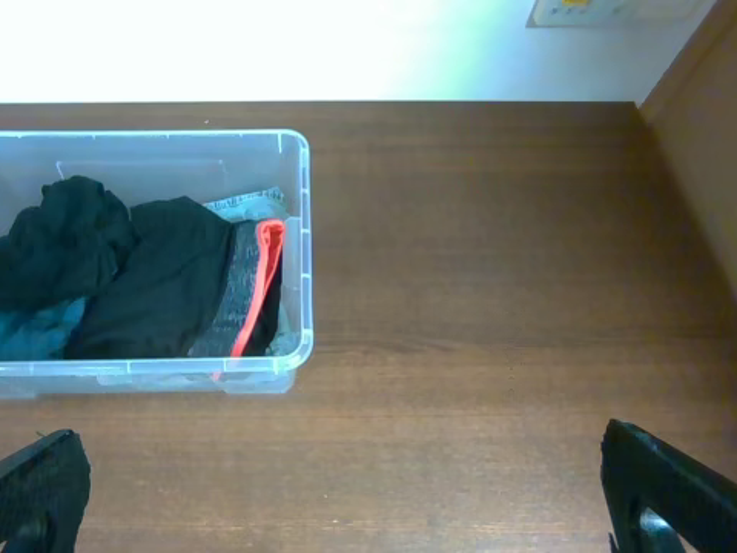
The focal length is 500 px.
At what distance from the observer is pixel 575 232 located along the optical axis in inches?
27.48

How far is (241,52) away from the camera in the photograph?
0.698 metres

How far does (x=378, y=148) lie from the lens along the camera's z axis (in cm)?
74.2

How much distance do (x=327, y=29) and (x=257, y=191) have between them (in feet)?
0.875

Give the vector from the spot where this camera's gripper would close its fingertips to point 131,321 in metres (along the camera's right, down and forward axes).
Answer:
(-0.221, 0.009, 0.369)

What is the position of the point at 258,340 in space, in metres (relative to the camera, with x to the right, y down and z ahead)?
(-0.109, 0.063, 0.486)

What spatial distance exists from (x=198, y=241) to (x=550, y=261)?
442 millimetres

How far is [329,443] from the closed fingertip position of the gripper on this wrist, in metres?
0.445

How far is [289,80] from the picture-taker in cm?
74.6

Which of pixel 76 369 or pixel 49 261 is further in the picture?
pixel 49 261

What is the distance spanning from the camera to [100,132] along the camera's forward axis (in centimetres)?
51.5

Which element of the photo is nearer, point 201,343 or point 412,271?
point 201,343

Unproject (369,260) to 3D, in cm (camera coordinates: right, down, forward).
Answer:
(-0.1, -2.1, 63.9)

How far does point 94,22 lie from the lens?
24.80 inches

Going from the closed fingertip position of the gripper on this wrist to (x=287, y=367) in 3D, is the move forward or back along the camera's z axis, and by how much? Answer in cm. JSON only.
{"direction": "forward", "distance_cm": 32.1}

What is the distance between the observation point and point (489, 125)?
79.2 centimetres

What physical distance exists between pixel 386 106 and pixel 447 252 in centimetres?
28.2

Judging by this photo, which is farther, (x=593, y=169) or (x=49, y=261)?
(x=593, y=169)

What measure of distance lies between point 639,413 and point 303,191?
44.2cm

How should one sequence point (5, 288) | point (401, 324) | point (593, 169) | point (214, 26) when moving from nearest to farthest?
point (5, 288) → point (401, 324) → point (214, 26) → point (593, 169)

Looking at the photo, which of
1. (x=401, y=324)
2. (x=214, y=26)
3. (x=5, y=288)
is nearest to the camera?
(x=5, y=288)

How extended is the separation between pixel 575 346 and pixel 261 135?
0.436 metres

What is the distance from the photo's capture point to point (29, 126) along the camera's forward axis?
695 mm

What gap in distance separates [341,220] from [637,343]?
0.391 m

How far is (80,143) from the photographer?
52.1 centimetres

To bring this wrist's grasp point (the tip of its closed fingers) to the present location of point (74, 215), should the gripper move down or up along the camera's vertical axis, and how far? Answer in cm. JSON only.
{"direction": "up", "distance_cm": 9.6}

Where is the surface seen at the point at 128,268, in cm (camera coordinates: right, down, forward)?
(-25.0, -0.9, 49.8)
